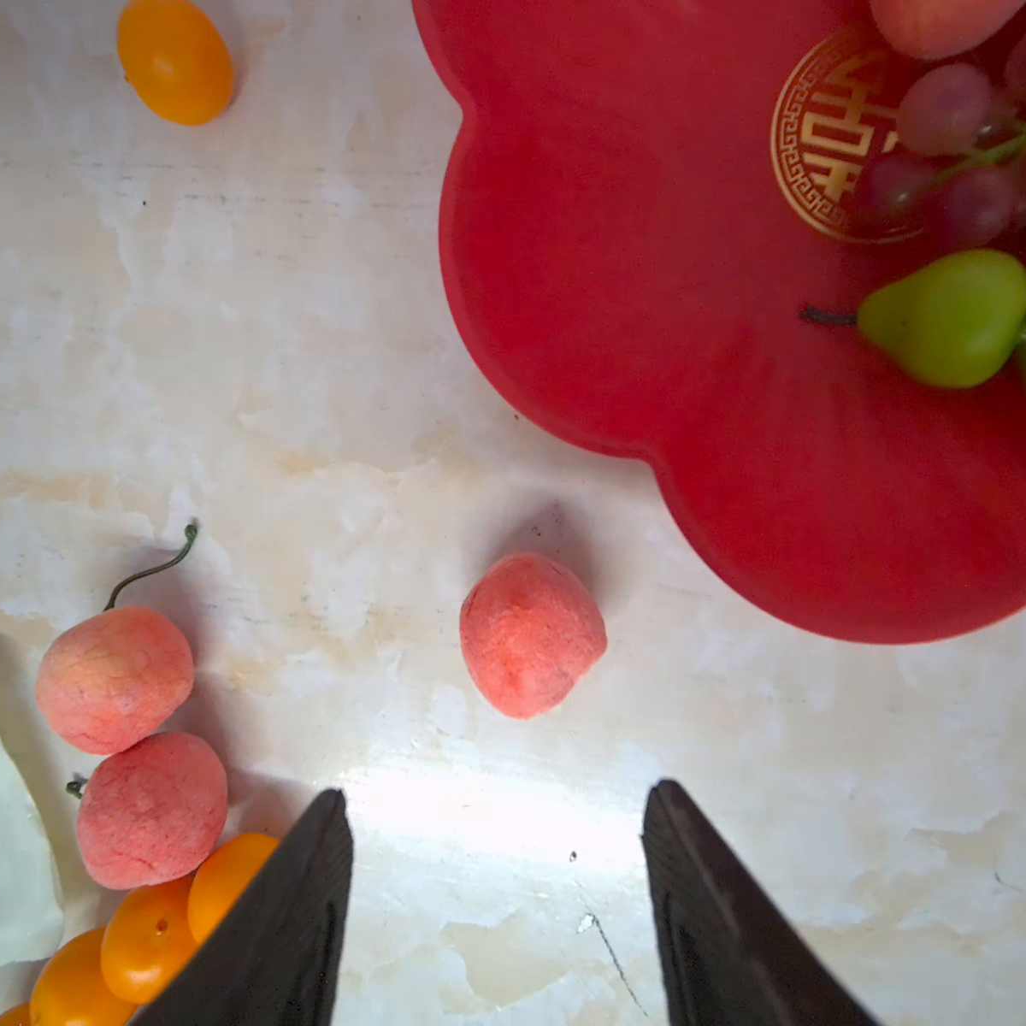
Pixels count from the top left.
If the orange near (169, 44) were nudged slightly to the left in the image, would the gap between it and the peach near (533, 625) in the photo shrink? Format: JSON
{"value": "no"}
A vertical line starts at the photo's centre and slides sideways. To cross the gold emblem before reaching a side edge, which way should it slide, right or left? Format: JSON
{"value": "right"}
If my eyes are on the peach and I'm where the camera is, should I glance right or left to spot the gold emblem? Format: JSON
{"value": "right"}
